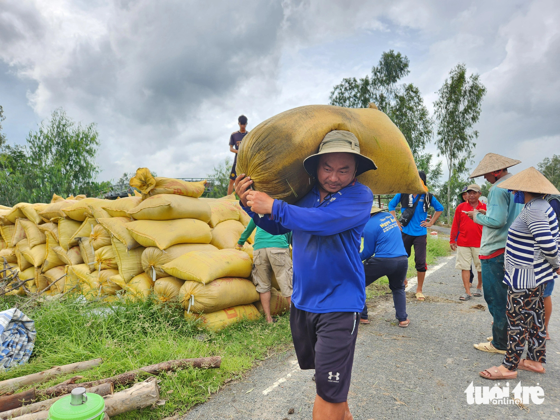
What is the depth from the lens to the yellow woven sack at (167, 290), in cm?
394.1
